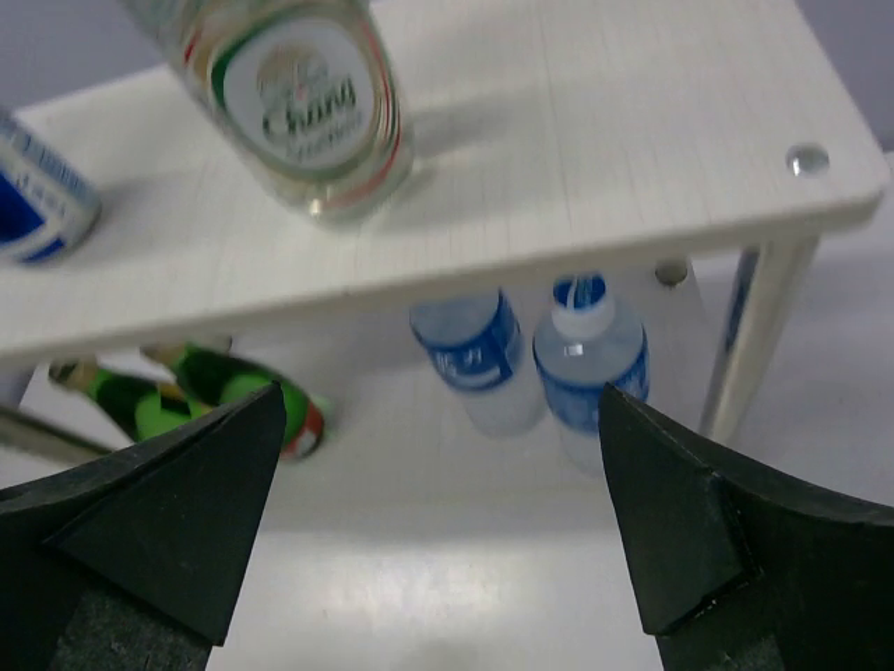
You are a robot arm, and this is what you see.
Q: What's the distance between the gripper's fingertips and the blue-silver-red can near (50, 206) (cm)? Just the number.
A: 21.6
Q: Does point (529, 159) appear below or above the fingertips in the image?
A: Above.
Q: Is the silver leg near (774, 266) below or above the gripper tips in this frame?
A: Above.
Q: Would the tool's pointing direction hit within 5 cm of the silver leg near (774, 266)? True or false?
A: False.
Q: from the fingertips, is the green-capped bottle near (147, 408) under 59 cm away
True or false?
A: True.
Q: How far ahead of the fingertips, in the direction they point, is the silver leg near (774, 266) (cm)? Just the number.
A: 6.9
